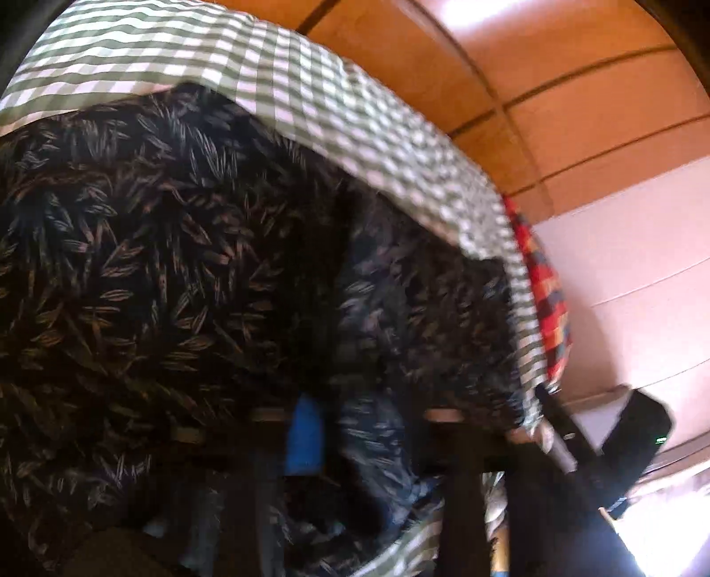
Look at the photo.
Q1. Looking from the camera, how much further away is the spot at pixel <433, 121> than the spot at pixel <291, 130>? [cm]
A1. 30.0 cm

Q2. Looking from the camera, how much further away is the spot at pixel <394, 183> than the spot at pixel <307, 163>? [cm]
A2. 10.6 cm

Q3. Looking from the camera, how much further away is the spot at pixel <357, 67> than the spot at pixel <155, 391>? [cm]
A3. 20.0 cm

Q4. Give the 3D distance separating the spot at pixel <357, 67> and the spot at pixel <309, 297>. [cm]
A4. 34.5 cm

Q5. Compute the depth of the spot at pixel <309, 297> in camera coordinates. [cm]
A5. 13.0 cm

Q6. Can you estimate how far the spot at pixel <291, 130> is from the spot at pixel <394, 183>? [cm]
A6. 10.8 cm

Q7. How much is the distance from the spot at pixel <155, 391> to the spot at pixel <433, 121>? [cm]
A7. 60.1 cm

